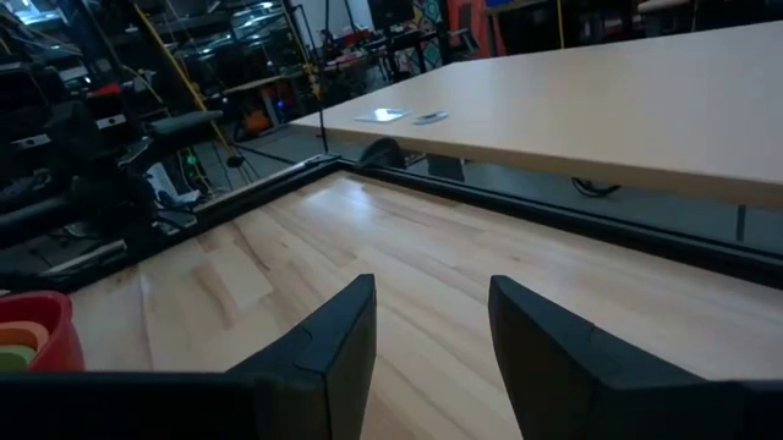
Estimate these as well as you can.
Q: I need to center on the red bowl near (42, 307). Shift left or right?
A: left
Q: Going by the picture from the wrist, should the gripper shift up or shift down to point at the red bowl near (42, 307)?
A: down
Q: How far must I push the gripper forward so the fingertips line up with the red bowl near (42, 307)? Use cm.
A: 15.5
